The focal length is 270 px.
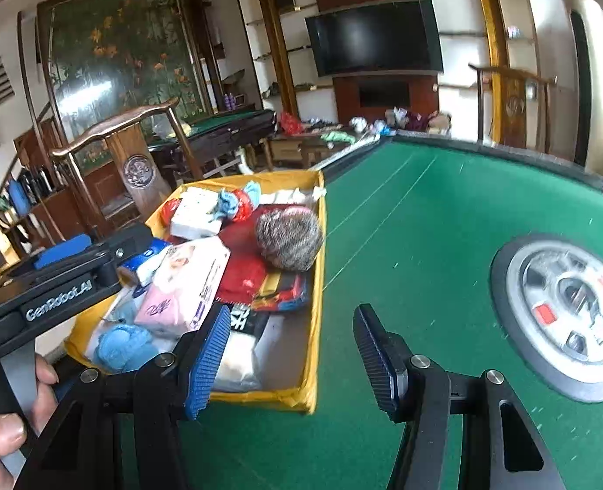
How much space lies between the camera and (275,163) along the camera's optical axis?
2833mm

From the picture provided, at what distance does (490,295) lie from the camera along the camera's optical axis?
0.663 ft

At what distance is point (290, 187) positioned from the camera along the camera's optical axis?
385 millimetres

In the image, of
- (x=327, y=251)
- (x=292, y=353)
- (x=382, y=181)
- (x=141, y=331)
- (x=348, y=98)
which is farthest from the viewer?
(x=348, y=98)

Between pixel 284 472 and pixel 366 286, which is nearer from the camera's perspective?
pixel 284 472

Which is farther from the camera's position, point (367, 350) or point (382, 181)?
point (382, 181)

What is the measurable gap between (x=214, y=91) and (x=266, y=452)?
3747 mm

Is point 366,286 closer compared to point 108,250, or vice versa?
point 108,250

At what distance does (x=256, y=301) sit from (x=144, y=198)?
2.153 feet

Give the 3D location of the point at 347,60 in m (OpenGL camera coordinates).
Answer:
(0.448, 1.717, -2.052)

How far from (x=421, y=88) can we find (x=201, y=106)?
254.6 cm

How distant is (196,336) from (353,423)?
0.400 feet

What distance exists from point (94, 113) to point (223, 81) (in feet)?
5.67

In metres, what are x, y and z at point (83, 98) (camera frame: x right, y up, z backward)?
(-2.197, 1.505, -1.739)

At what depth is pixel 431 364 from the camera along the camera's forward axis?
7.3cm

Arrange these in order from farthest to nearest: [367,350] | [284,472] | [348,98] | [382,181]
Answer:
[348,98] → [382,181] → [284,472] → [367,350]

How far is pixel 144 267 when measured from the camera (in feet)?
0.72

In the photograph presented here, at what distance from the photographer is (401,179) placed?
0.43 m

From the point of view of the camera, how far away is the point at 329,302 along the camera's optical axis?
0.778 ft

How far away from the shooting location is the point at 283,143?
2659mm

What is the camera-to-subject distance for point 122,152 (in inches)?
23.94

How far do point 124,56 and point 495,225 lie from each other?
3.36 meters

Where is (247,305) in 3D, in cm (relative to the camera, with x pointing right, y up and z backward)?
(-4.1, -4.6, -19.9)
